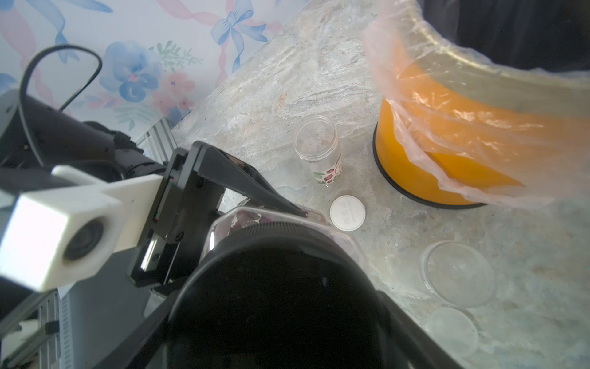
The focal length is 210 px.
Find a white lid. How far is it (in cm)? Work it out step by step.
Location: (347, 212)
Endpoints: (329, 213), (365, 213)
Span in pixels = 365 - 329 = 36 px
Real span ≈ 6.7 cm
Distance = focal length × real span / span in pixels = 210 × 6.7 / 36 = 39.1 cm
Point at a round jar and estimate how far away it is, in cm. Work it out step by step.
Location: (317, 144)
Endpoints: (304, 161), (338, 135)
Span in pixels = √((338 - 304)² + (161 - 135)²) = 43 px
Real span ≈ 5.7 cm
Distance = focal length × real span / span in pixels = 210 × 5.7 / 43 = 27.8 cm
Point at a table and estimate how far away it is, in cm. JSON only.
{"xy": [287, 79], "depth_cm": 54.8}
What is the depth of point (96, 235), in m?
0.094
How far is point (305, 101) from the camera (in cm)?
50.8
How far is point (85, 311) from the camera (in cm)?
53.4
